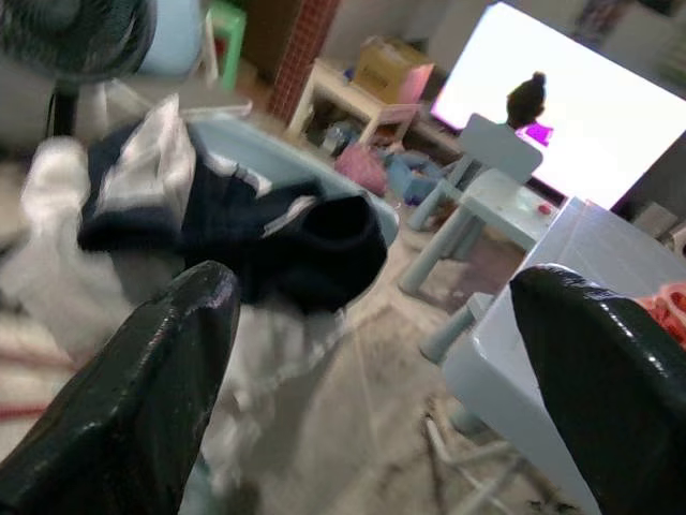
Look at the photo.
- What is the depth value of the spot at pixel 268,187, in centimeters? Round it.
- Roughly 62 cm
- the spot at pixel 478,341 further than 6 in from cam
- Yes
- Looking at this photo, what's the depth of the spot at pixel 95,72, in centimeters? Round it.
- Roughly 67 cm
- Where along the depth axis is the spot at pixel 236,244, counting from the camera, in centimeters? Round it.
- Roughly 34 cm
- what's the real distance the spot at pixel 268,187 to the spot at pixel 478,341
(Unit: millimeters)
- Roughly 407 mm
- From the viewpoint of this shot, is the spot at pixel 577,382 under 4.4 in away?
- Yes
